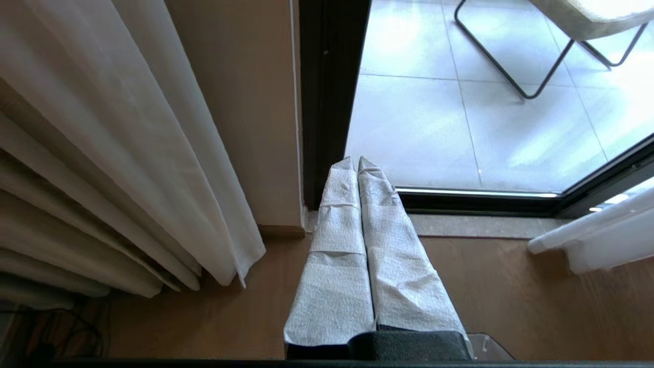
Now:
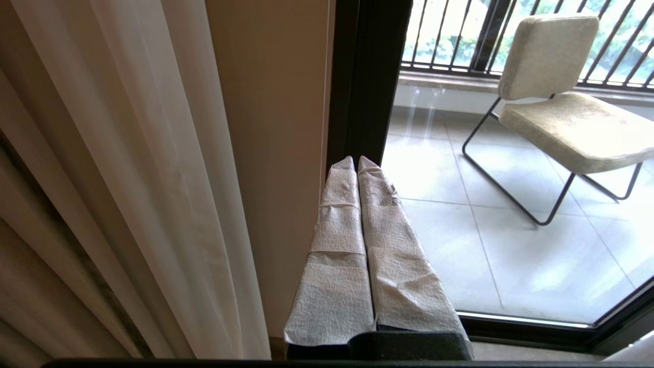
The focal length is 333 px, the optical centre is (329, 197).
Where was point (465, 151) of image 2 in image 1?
[457, 16]
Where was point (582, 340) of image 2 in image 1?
[548, 207]
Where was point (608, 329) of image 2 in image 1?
[574, 197]
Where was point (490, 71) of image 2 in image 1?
out of view
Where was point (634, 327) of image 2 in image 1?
[599, 195]
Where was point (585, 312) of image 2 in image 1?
[556, 182]
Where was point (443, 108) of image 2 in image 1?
out of view
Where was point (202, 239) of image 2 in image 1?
[167, 149]
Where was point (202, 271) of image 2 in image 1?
[176, 180]
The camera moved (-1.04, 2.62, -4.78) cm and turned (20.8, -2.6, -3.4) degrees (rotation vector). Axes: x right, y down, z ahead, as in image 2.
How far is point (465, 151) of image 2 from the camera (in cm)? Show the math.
Match in image 1: (457, 16)
Lens distortion: small
Without the rotation = (457, 16) rotated by (-20.8, 2.6, 3.4) degrees = (466, 157)
Disparity in y = 157 - 151 = 6 px, too small to triangulate
Depth by eye: about 200.6 cm
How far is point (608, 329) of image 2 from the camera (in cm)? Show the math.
Match in image 1: (574, 197)
Lens distortion: small
Without the rotation = (574, 197) rotated by (-20.8, 2.6, 3.4) degrees = (615, 343)
Disparity in y = 343 - 329 = 14 px
Pixels from centre = 343 - 197 = 146 px
Depth = (focal length * move down - pixels from centre * move ahead) / disparity = (333 * 2.62 - 146 * (-4.78)) / 14 = (872.46 - (-697.88)) / 14 = 1570.34 / 14 = 112.2 cm
